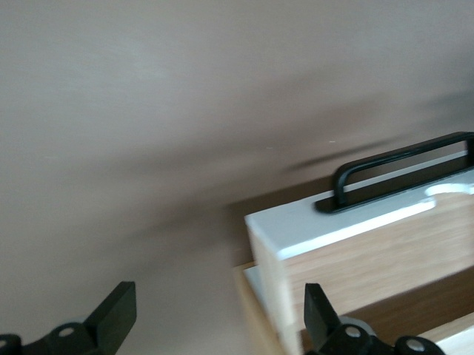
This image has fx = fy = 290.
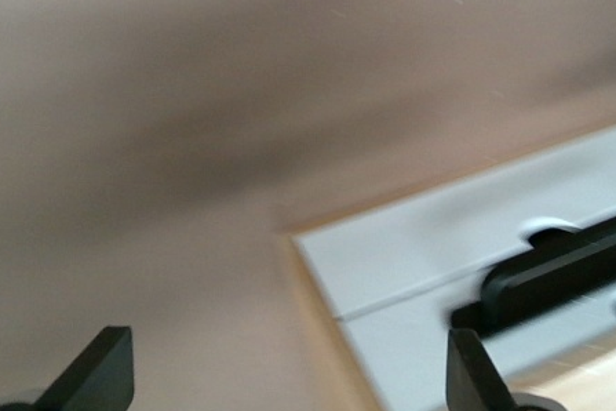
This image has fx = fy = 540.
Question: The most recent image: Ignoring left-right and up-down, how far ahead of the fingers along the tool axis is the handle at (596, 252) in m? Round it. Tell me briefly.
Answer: Around 0.16 metres forward.

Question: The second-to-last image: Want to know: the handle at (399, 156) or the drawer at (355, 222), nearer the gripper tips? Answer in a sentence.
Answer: My pick is the drawer.

